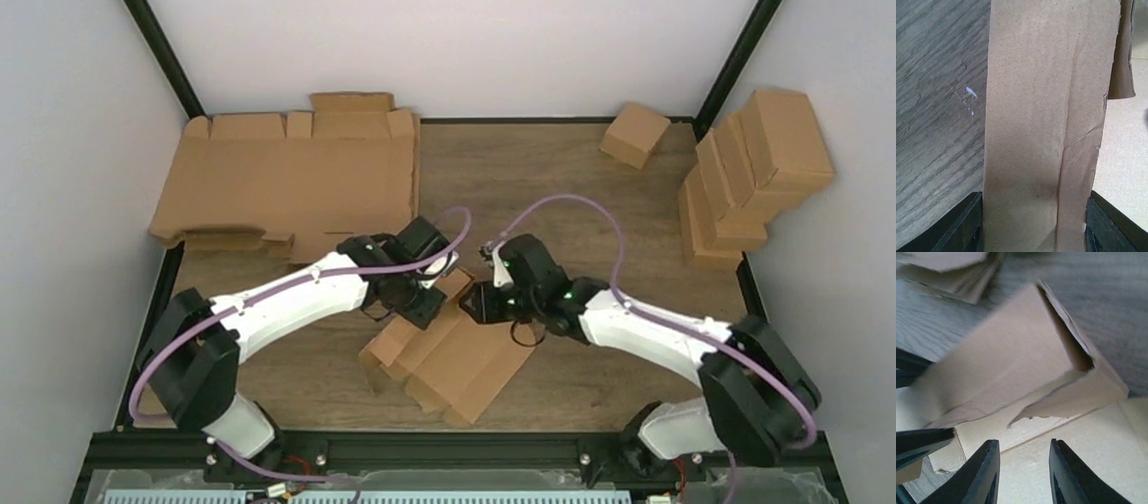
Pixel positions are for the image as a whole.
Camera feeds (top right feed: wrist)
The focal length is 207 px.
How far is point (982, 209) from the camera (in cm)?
8.4
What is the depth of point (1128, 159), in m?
0.184
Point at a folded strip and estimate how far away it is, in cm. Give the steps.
Pixel: (1040, 121)
Opposite edges: (985, 123), (1102, 128)
Size in pixels = √((1102 - 985)² + (128 - 123)²) = 117 px
Actual size ≈ 4.7 cm
Distance = focal length · actual size / size in pixels = 207 · 4.7 / 117 = 8.3 cm
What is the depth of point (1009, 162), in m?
0.083
